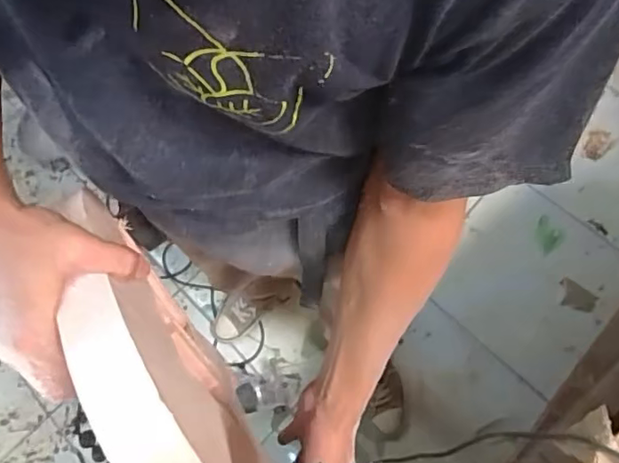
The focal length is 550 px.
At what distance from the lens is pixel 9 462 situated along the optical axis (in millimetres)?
1309

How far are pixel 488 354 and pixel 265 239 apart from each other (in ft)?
3.095

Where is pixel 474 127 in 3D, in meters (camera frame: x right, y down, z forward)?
(0.086, -0.055, 0.282)

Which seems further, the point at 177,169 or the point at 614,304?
the point at 614,304

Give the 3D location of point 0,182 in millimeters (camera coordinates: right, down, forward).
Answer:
(-207, -35, 373)

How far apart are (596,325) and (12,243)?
1260 mm

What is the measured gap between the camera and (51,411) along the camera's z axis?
133.8 centimetres

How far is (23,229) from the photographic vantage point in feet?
1.191

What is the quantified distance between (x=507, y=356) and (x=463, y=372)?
105 millimetres

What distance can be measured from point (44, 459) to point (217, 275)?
765mm

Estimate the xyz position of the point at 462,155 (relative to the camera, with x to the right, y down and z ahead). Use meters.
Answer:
(0.087, -0.045, 0.308)

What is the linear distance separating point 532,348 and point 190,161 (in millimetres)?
1126

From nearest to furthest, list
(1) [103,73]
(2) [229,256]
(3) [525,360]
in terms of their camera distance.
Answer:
1. (1) [103,73]
2. (2) [229,256]
3. (3) [525,360]

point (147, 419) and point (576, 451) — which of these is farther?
point (576, 451)

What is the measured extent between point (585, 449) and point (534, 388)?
27.86 inches

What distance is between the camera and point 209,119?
1.103ft

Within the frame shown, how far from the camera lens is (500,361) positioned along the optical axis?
4.201 feet

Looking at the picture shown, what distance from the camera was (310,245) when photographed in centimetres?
49.6

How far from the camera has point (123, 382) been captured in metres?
0.329

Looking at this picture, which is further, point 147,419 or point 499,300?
point 499,300

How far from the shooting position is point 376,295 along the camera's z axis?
1.493ft

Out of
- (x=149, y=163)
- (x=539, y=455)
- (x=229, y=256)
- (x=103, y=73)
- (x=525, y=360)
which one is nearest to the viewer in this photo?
(x=103, y=73)

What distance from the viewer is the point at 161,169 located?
0.360 m
